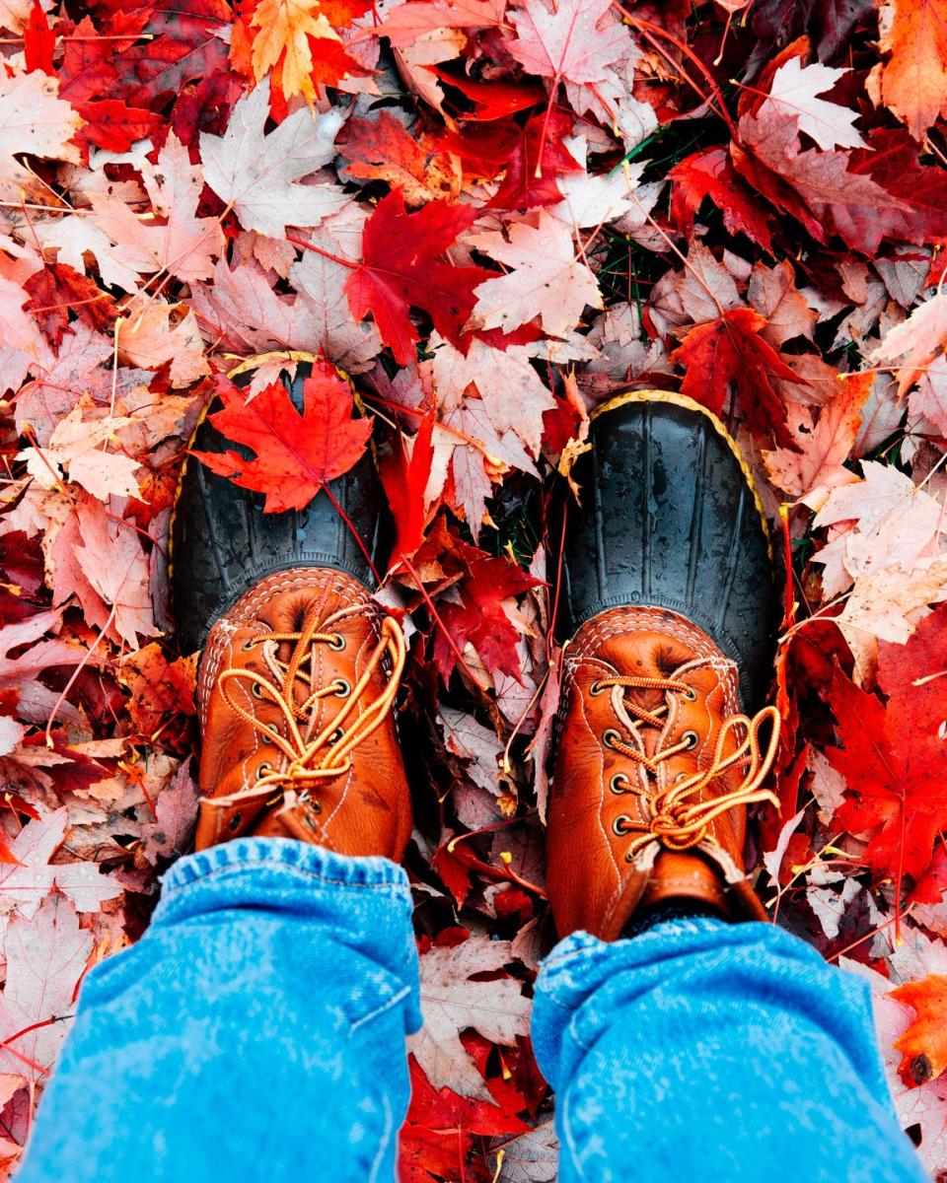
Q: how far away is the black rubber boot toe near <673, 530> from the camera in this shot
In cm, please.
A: 65
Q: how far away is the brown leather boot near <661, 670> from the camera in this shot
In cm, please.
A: 62
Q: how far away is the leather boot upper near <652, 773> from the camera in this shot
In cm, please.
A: 57
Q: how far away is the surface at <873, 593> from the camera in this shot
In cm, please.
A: 60
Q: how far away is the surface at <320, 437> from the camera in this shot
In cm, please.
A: 56
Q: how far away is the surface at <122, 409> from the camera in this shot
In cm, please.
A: 62
